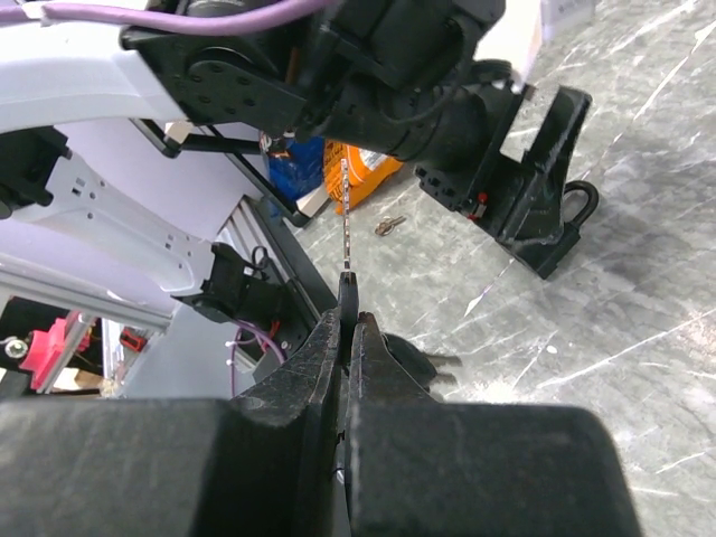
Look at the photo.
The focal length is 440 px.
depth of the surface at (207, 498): 3.2cm.
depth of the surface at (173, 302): 88.4cm.
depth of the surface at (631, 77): 39.7cm.
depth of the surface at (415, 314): 46.7cm.
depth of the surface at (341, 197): 58.8cm.
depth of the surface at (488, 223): 29.7cm.
